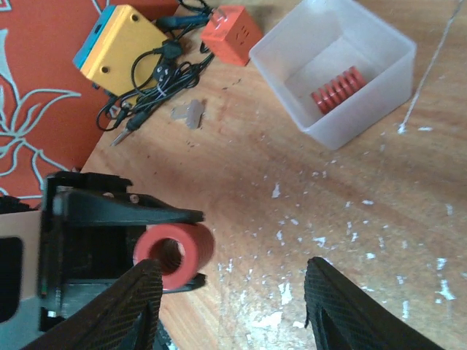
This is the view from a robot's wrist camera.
The Euclidean distance from the gripper fingertips to the plastic case located at (326, 36) is 33.9 cm.
The gap between the jaw tips and the spring located at (341, 87) is about 25.7 cm.
